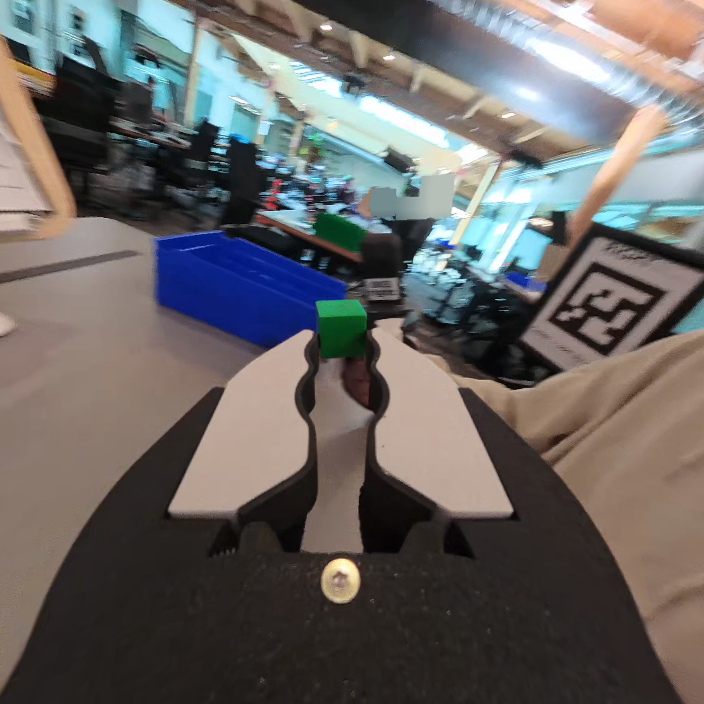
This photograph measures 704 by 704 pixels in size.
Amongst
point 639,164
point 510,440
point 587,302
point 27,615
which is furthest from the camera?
point 639,164

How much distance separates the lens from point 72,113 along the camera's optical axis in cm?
217.1

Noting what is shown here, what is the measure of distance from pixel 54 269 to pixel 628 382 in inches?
32.35

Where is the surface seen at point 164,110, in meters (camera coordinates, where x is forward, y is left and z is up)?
(4.077, 2.376, 3.043)

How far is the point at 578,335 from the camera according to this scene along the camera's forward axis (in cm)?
71.0

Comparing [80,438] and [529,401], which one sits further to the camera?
[529,401]

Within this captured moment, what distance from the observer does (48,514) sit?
21.9 cm

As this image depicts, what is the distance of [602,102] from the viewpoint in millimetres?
3413

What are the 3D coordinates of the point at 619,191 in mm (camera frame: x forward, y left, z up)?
(4786, -3867, 2304)

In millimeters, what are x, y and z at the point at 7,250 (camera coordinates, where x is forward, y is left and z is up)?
(484, 526, 154)

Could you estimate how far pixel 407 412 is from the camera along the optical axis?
85mm

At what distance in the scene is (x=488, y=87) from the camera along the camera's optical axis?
139.79 inches

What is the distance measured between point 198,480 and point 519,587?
61 millimetres

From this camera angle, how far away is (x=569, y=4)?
9.598 feet

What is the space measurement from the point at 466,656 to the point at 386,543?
0.961 ft

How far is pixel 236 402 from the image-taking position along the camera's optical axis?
8.8cm

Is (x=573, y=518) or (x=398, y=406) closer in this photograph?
(x=573, y=518)

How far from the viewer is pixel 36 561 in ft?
0.644

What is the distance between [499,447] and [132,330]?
492 millimetres

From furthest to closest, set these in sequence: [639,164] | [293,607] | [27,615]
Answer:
[639,164], [27,615], [293,607]

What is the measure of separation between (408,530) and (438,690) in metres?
0.033

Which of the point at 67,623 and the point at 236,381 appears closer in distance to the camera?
the point at 67,623

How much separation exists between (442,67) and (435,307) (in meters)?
2.735
